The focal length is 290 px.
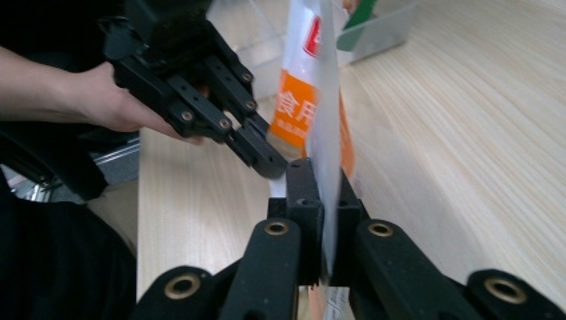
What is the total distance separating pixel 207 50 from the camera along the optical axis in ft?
0.659

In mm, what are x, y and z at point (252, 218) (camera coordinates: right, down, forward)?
(-26, 51, 254)

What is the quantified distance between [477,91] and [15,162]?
153.3cm

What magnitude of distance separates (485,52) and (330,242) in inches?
13.66

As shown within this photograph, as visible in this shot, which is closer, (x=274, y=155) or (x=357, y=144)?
(x=274, y=155)

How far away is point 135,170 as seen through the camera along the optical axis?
1206 millimetres

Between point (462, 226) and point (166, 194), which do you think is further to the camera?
point (166, 194)

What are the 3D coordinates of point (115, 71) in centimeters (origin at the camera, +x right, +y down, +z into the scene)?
(-10.4, -5.5, 17.9)

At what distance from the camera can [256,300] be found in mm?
49

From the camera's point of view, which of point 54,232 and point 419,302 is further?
point 54,232

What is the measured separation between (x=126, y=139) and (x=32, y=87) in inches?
45.43

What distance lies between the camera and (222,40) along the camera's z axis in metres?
0.208

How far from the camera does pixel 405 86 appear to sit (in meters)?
0.311

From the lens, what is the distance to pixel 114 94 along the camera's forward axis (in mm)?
228

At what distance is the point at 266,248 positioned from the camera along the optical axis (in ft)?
0.207

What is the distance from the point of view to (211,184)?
28.6cm

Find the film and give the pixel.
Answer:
(321, 180)

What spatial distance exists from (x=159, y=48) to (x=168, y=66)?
14mm
